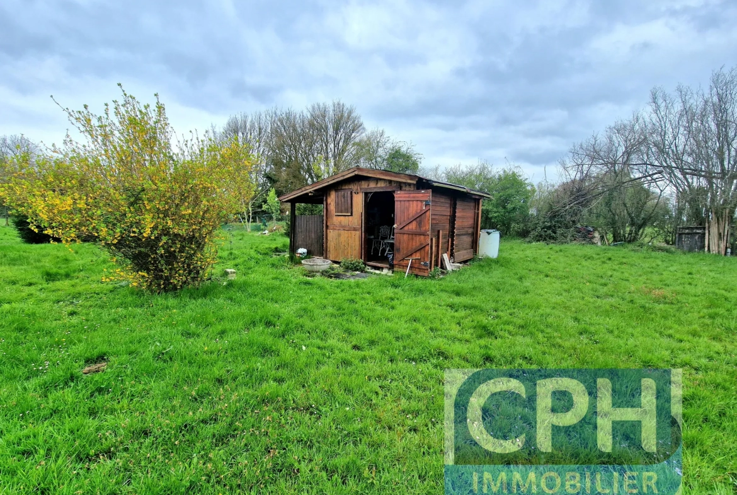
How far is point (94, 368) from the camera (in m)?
2.545
